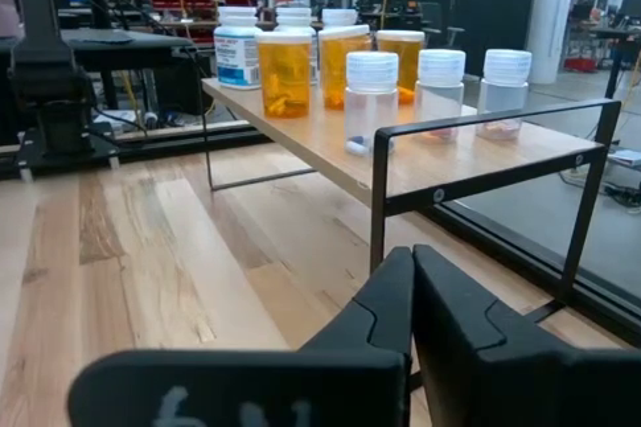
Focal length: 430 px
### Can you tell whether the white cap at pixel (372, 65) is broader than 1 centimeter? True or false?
True.

